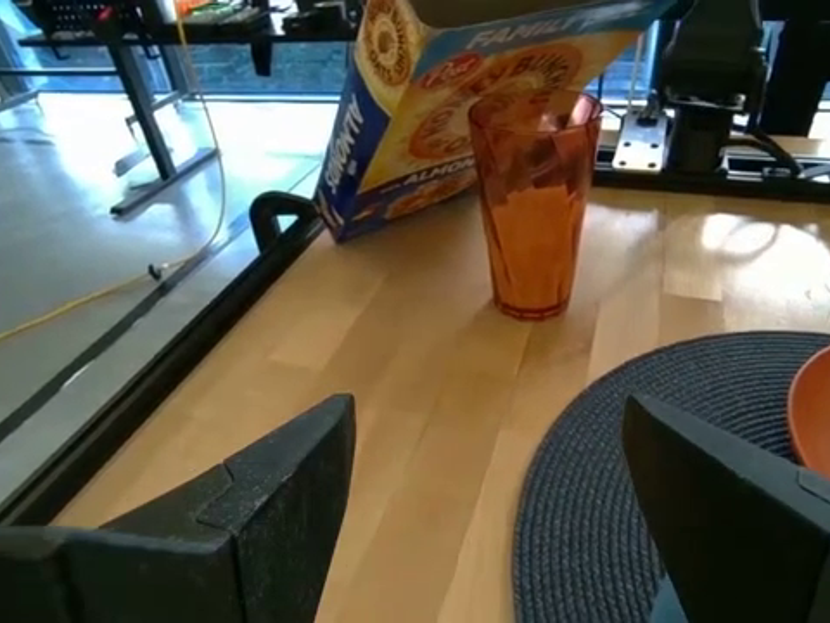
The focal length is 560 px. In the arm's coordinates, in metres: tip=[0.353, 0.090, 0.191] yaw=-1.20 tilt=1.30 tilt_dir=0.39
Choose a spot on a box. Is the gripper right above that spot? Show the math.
Box: pixel (395, 120)
Where the gripper would land: below the picture
Error right in the picture: about -0.043 m
Error up in the picture: about 0.327 m
Picture right, in the arm's axes = (cos(yaw), sin(yaw)) = (cos(-1.20), sin(-1.20)) = (0.362, -0.932)
Picture up, in the arm's axes = (-sin(yaw), cos(yaw)) = (0.932, 0.362)
Move = error right * picture right + error up * picture up = -0.043 * (0.362, -0.932) + 0.327 * (0.932, 0.362) = (0.289, 0.158) m
Target = tip + move = (0.353, 0.090) + (0.289, 0.158) = (0.642, 0.248) m
Distance to move = sqrt(0.289^2 + 0.158^2) = 0.329 m
Lined up (within 0.02 m)? 0.329 >= 0.02, so no
